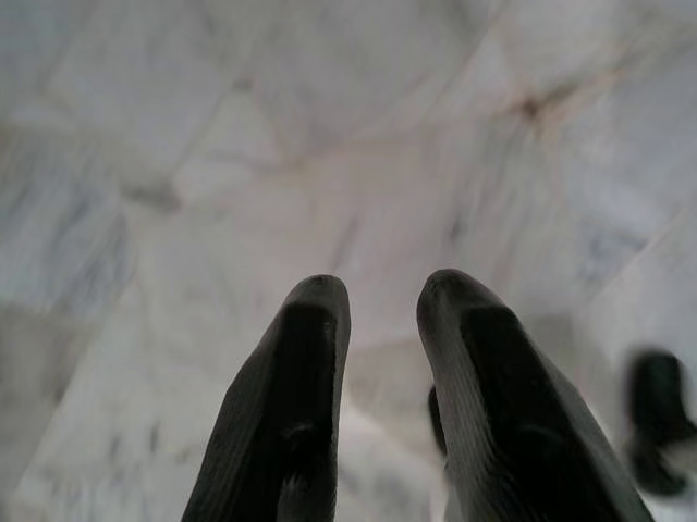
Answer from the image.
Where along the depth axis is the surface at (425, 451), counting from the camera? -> ~66.5 cm
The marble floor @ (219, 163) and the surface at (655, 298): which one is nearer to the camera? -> The surface at (655, 298)
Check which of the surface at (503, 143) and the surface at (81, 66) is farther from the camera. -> The surface at (81, 66)
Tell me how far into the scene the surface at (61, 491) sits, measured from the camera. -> ~81.5 cm
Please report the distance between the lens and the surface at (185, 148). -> ~81.4 cm
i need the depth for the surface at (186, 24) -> ~82.9 cm
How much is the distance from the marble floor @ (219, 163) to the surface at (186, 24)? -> ~28.0 cm
